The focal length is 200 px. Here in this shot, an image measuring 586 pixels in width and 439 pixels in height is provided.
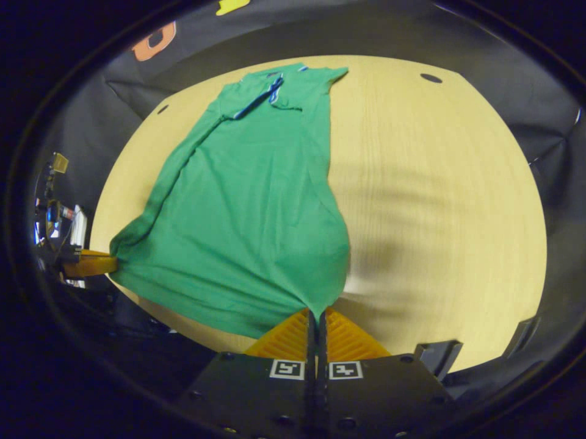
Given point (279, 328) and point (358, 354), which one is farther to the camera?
point (279, 328)

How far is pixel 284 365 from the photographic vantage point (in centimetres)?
6.1

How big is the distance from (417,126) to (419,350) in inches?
12.80

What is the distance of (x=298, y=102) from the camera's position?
27.1cm

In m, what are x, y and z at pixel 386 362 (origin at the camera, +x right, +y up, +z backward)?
(0.037, -0.070, -0.054)

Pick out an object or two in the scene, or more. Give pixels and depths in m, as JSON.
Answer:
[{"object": "table", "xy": [446, 202], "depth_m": 0.168}, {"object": "shirt", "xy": [252, 207], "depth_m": 0.222}]

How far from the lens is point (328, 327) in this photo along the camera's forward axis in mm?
107

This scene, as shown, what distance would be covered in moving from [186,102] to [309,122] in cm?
48.3

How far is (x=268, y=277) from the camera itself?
0.190m

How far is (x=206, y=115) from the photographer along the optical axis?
0.323 meters

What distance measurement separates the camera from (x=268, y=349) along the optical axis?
3.22 inches

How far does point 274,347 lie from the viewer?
8.3 cm

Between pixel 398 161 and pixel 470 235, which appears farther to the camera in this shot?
pixel 398 161

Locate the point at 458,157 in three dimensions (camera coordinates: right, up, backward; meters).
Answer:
(0.214, 0.097, -0.176)

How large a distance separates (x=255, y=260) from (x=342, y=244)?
3.60 inches

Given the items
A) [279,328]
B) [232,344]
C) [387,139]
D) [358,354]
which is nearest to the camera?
[358,354]

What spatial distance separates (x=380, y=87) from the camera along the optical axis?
25.4 cm

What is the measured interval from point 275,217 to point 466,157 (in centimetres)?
26.9
